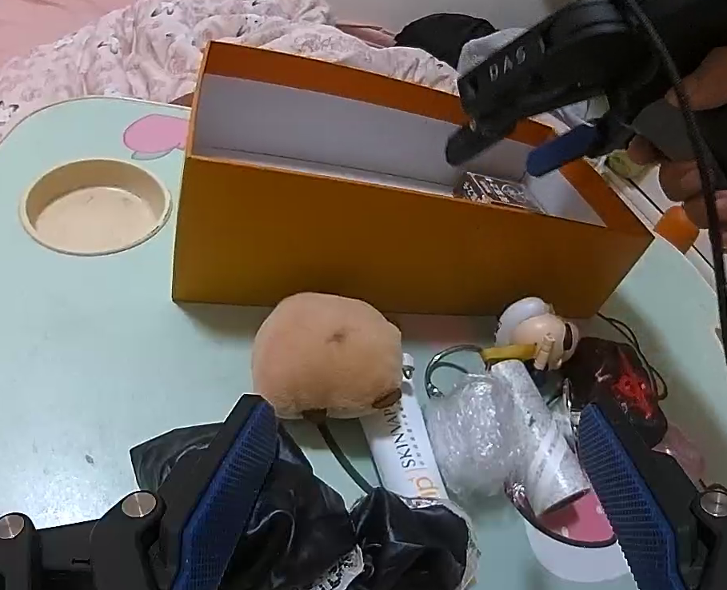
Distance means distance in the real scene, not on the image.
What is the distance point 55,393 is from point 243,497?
108 mm

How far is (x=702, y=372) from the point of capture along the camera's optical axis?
0.967 feet

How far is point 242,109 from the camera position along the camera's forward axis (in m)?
0.283

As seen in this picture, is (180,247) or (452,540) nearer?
(452,540)

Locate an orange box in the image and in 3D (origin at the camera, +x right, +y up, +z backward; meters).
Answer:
(380, 237), at (0.007, 0.024, -0.204)

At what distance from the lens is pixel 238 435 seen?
0.092 m

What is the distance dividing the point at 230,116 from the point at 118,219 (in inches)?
3.89

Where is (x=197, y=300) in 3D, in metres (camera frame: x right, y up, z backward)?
(-0.072, -0.003, -0.206)

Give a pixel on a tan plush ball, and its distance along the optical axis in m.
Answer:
(332, 356), 0.159 m

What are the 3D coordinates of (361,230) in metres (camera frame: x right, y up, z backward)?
(-0.001, 0.026, -0.200)

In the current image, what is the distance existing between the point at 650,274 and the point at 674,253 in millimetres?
108

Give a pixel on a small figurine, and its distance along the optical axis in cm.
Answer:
(540,332), 20.4 cm

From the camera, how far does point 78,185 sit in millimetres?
238

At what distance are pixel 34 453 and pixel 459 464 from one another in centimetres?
14.8

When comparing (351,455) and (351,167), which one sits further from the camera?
(351,167)

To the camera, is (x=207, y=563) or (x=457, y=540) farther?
(x=457, y=540)

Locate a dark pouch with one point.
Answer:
(620,388)

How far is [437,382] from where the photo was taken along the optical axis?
21.5 cm

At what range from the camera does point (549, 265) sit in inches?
9.57

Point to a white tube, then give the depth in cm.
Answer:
[404, 444], 16.9 cm

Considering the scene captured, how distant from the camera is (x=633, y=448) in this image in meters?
0.080

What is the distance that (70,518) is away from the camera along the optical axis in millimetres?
124
